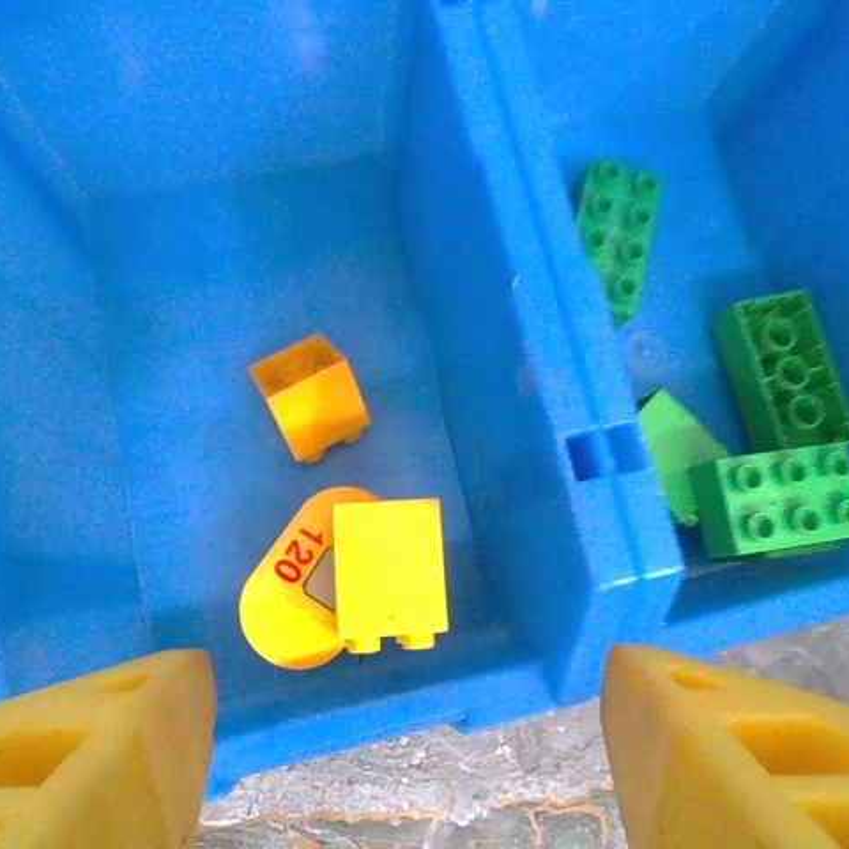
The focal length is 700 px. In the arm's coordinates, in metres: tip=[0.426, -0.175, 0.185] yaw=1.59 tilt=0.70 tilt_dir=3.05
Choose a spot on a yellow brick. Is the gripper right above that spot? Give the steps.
Yellow brick: pixel (388, 572)
Where the gripper would land: (371, 641)
Gap right in the image ≈ 0.005 m
Gap up in the image ≈ 0.019 m
Image right, in the arm's axes = (cos(yaw), sin(yaw)) = (cos(1.59), sin(1.59)) = (-0.019, 1.000)
Image up, in the arm's axes = (-sin(yaw), cos(yaw)) = (-1.000, -0.019)
Move = gap right × image right + gap up × image up = 0.005 × (-0.019, 1.000) + 0.019 × (-1.000, -0.019) = (-0.019, 0.005) m
Goal = tip + move = (0.426, -0.175) + (-0.019, 0.005) = (0.407, -0.170) m
Length of the move = √((-0.019)² + 0.005²) = 0.01965 m
Lined up (within 0.02 m)? 0.01965 < 0.02, so yes
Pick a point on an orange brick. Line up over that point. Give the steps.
Orange brick: pixel (306, 395)
Where the gripper would land: (371, 641)
Gap right in the image ≈ -0.021 m
Gap up in the image ≈ 0.081 m
Image right, in the arm's axes = (cos(yaw), sin(yaw)) = (cos(1.59), sin(1.59)) = (-0.019, 1.000)
Image up, in the arm's axes = (-sin(yaw), cos(yaw)) = (-1.000, -0.019)
Move = gap right × image right + gap up × image up = -0.021 × (-0.019, 1.000) + 0.081 × (-1.000, -0.019) = (-0.081, -0.023) m
Goal = tip + move = (0.426, -0.175) + (-0.081, -0.023) = (0.345, -0.198) m
Length of the move = √((-0.081)² + (-0.023)²) = 0.084 m
Lined up before the move (within 0.02 m)? 0.084 ≥ 0.02, so no
